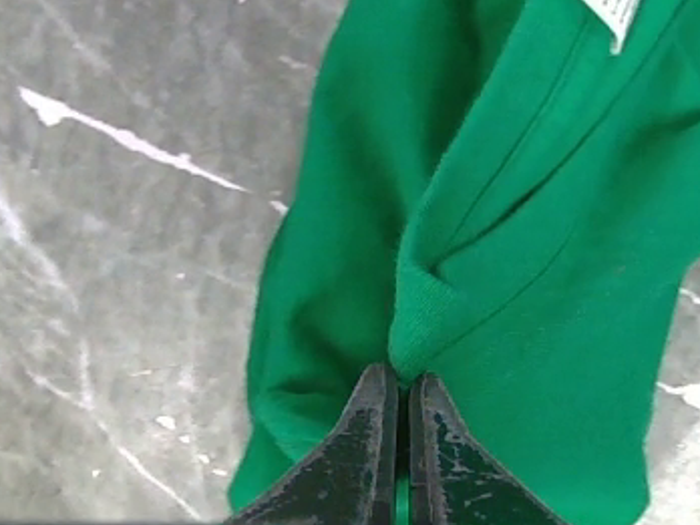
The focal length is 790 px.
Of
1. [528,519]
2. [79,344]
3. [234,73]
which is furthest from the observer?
[79,344]

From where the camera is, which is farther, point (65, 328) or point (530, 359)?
point (65, 328)

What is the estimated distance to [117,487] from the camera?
0.34 meters

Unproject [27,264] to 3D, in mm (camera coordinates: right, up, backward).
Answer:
(-133, -1, -337)

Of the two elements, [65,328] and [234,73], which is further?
[65,328]

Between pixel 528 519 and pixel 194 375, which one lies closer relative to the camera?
pixel 528 519

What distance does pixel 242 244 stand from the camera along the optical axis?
0.32 metres

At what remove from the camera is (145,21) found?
0.32 m

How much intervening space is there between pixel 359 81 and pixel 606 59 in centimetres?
8.4

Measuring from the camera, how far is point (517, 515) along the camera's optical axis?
79 mm

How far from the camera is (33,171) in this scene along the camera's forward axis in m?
0.33

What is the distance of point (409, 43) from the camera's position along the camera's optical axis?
24.7 cm

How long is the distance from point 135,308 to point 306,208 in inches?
4.20

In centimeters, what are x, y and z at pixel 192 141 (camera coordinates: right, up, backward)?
(-6.2, 4.8, -32.0)

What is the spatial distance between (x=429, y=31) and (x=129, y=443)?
0.21 m

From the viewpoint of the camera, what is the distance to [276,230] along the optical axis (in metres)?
0.32

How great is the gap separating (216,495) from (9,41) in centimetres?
20.3

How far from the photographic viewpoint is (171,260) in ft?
1.07

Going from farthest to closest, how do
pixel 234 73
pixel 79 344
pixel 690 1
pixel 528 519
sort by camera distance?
pixel 79 344 → pixel 234 73 → pixel 690 1 → pixel 528 519

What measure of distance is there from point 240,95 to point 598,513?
0.679 feet

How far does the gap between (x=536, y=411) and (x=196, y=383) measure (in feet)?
0.47

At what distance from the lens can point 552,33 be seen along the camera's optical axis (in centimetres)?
18.2

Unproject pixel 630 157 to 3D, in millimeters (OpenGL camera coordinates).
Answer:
(94, 35, -257)
